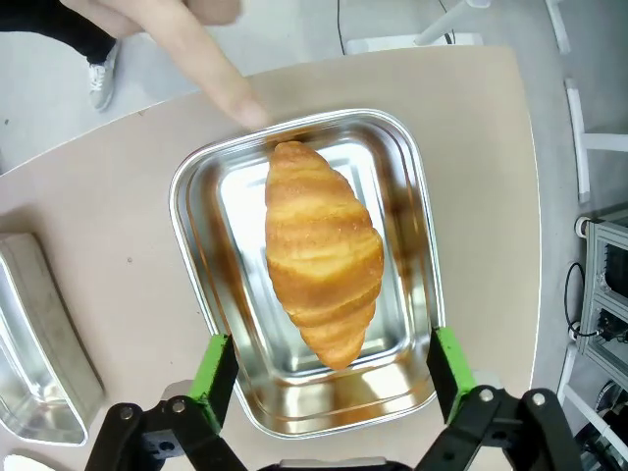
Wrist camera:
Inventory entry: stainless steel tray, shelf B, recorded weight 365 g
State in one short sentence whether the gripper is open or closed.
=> The gripper is open.
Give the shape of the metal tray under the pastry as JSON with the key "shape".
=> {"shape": "rounded rectangle"}
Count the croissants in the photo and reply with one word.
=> One
How much extra distance from the camera does the surface at column 583, row 351 have compared with the bread at column 322, row 264? Roughly is fine.
=> That's about 96 cm.
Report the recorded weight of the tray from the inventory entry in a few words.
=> 365 g
